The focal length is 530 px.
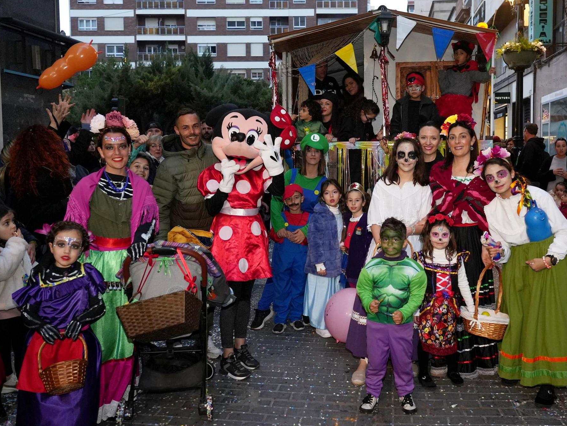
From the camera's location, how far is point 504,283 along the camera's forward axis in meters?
4.27

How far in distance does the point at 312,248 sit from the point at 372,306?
1742 mm

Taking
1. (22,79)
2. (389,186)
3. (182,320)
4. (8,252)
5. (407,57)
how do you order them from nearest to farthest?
1. (182,320)
2. (8,252)
3. (389,186)
4. (407,57)
5. (22,79)

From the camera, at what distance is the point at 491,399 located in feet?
13.4

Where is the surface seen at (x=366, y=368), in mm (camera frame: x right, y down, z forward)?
(693, 1297, 4461)

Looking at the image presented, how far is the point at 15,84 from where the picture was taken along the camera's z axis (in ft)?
39.0

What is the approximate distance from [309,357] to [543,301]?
82.4 inches

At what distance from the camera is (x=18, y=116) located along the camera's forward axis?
12.0 metres

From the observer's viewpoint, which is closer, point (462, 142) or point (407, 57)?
point (462, 142)

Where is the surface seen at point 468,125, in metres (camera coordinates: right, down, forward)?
(1.58, -0.74, 4.55)

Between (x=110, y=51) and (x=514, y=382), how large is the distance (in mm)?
49502

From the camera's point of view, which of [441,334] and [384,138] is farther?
[384,138]

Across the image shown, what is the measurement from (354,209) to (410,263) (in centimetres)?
166

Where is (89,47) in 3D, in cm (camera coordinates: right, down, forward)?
(-261, -222, 714)

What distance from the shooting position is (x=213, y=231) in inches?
178

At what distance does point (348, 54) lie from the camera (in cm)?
755

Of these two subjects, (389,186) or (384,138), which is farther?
(384,138)

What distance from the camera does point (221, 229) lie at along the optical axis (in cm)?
443

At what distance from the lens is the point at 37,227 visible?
177 inches

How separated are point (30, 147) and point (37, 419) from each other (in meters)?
2.35

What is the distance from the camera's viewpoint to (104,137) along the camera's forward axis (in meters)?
3.86

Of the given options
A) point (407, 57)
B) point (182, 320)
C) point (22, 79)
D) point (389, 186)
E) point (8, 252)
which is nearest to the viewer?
point (182, 320)

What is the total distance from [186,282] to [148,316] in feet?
1.51
